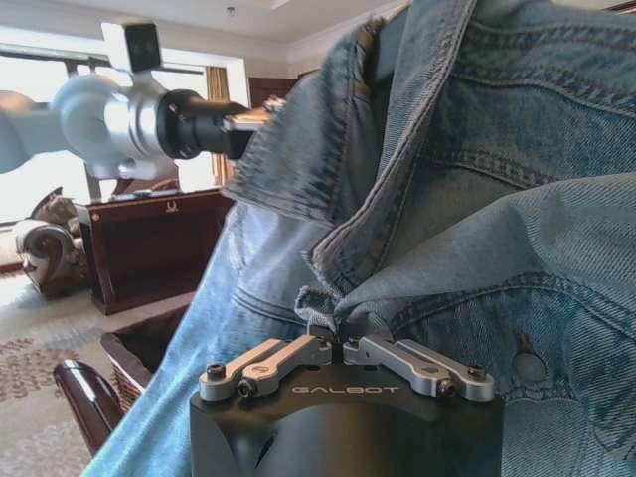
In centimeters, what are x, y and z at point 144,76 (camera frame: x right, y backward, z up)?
(-15.8, -36.0, 15.4)

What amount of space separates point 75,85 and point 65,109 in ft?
0.085

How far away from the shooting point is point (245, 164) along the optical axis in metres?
0.276

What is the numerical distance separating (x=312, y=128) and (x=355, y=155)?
35 mm

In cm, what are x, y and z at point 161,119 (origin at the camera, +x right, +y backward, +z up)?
(-13.6, -34.7, 10.9)

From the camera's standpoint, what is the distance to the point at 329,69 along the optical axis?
0.886 ft

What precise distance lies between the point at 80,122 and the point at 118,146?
0.126ft

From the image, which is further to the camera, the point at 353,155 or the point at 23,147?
the point at 23,147

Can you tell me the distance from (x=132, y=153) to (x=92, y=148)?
0.042 m

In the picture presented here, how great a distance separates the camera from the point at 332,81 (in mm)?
270

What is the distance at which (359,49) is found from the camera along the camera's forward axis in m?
0.264

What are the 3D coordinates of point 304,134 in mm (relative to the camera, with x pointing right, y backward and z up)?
(-6, -270, 74)

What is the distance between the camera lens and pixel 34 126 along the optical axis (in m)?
0.366

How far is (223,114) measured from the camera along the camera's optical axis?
0.336m

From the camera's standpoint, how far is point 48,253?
309.2cm

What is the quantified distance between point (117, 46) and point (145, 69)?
28 millimetres

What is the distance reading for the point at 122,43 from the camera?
0.332 meters

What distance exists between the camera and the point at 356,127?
267mm

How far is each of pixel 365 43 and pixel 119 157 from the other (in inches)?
10.86
